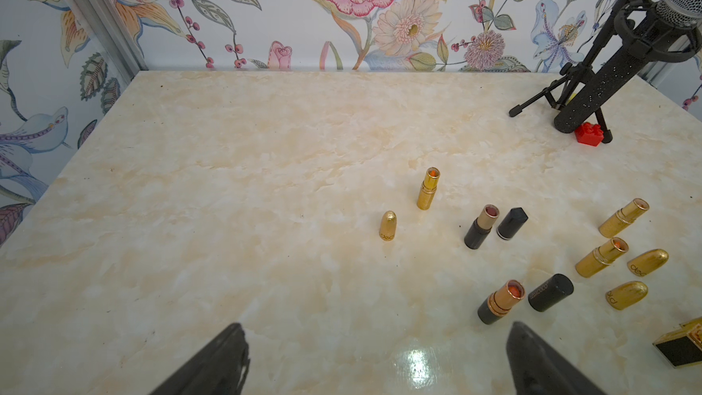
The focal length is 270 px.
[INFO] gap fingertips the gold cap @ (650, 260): 378 millimeters
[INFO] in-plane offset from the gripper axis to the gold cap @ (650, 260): right 313 millimeters and down 121 millimeters
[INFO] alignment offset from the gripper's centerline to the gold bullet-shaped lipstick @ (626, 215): right 303 millimeters and down 89 millimeters
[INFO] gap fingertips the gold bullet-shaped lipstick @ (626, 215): 381 millimeters
